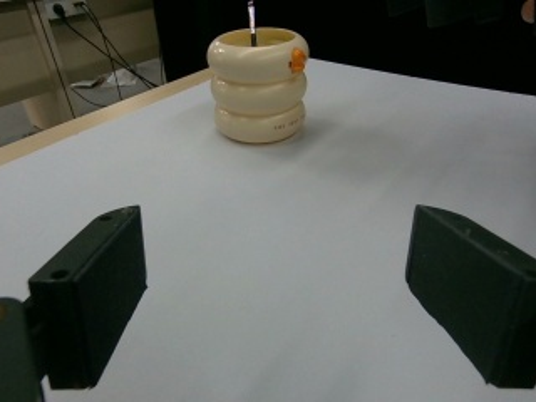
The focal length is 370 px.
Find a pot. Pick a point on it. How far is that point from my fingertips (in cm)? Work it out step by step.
Where the fingertips would meet: at (278, 225), depth ≈ 11.4 cm
Pot: at (258, 86), depth ≈ 35.0 cm
Ahead = object depth - fingertip depth = 35.0 - 11.4 = 23.6 cm
Right of the fingertips ≈ 0.1 cm
Down from the fingertips ≈ -11.8 cm
Straight-line distance = √(ahead² + right² + down²) = √(23.6² + 0.1² + (-11.8)²) = 26.4 cm
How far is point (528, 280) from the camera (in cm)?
6.8
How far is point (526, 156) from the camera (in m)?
0.36
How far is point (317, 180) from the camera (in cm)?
33.9
